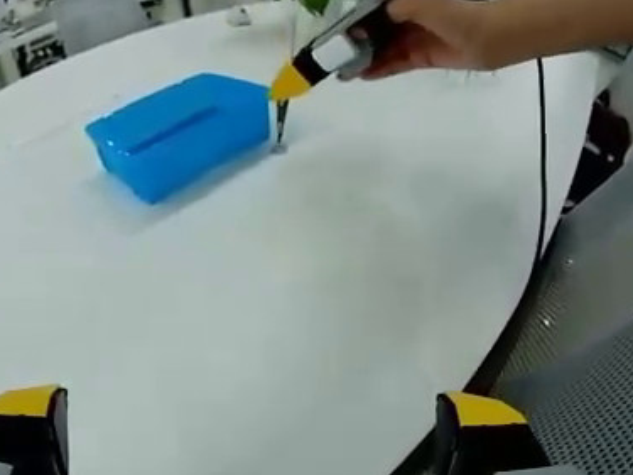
1. Looking at this photo, what's the depth of pixel <227, 261>?
about 245 mm
2. what is distance of pixel <115, 131> to the camera
about 317 mm
3. Check: pixel <319, 10> nearer than 300 mm to camera? (Y/N)
N
4. ok so pixel <529, 247> and pixel <27, 81>, which one is further away from the camera in this shot
pixel <27, 81>
5. Distance of pixel <230, 14> from the lens?
about 801 mm
